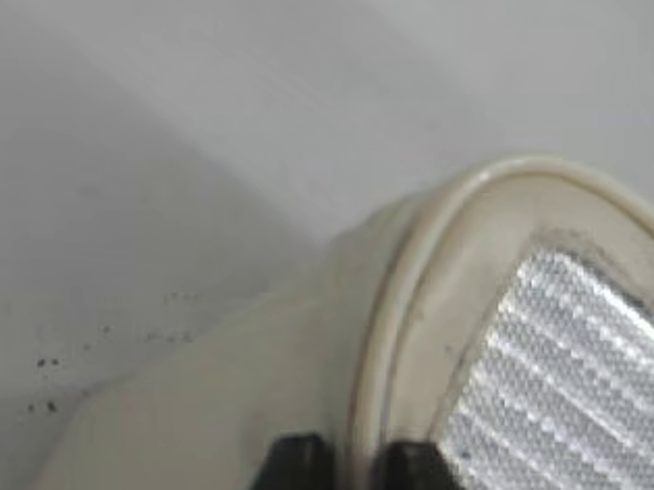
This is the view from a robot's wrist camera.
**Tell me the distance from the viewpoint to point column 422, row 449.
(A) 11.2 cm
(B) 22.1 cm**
A

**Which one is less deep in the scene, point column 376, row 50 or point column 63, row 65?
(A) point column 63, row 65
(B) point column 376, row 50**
A

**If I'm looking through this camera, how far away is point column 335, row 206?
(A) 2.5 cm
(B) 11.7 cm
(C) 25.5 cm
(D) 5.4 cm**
C

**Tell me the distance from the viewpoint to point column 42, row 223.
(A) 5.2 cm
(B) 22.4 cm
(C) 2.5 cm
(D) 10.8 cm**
B

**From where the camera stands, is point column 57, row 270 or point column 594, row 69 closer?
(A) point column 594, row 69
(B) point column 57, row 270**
B

